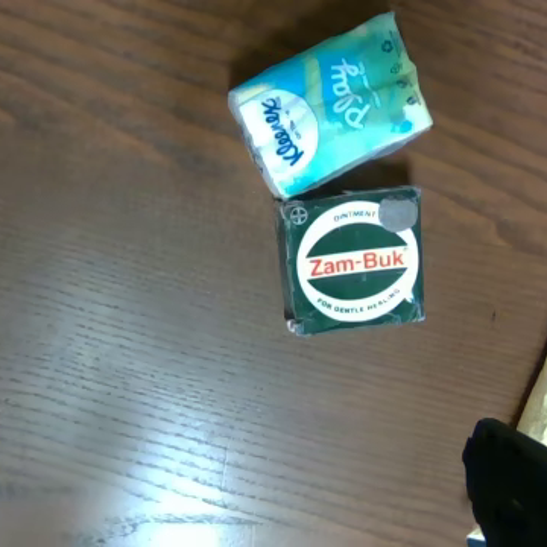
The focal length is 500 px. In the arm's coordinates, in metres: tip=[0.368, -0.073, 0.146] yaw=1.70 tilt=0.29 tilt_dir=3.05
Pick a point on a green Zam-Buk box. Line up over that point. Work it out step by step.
Green Zam-Buk box: pixel (350, 245)
Going straight down, the gripper lands at: (202, 288)
Error right in the picture ≈ 0.066 m
Error up in the picture ≈ 0.026 m
Picture right, in the arm's axes = (cos(yaw), sin(yaw)) = (cos(1.70), sin(1.70)) = (-0.129, 0.992)
Picture up, in the arm's axes = (-sin(yaw), cos(yaw)) = (-0.992, -0.129)
Move = error right × picture right + error up × picture up = 0.066 × (-0.129, 0.992) + 0.026 × (-0.992, -0.129) = (-0.034, 0.062) m
New position = tip + move = (0.368, -0.073) + (-0.034, 0.062) = (0.334, -0.011) m
Distance to move = √((-0.034)² + 0.062²) = 0.071 m
Lined up before moving (within 0.02 m)? 0.071 ≥ 0.02, so no
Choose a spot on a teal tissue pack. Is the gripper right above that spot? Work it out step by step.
Teal tissue pack: pixel (330, 108)
Going straight down, the gripper lands at: (202, 288)
Error right in the picture ≈ 0.051 m
Error up in the picture ≈ 0.083 m
Picture right, in the arm's axes = (cos(yaw), sin(yaw)) = (cos(1.70), sin(1.70)) = (-0.129, 0.992)
Picture up, in the arm's axes = (-sin(yaw), cos(yaw)) = (-0.992, -0.129)
Move = error right × picture right + error up × picture up = 0.051 × (-0.129, 0.992) + 0.083 × (-0.992, -0.129) = (-0.089, 0.040) m
New position = tip + move = (0.368, -0.073) + (-0.089, 0.040) = (0.279, -0.033) m
Distance to move = √((-0.089)² + 0.040²) = 0.098 m
Lined up (within 0.02 m)? 0.098 ≥ 0.02, so no
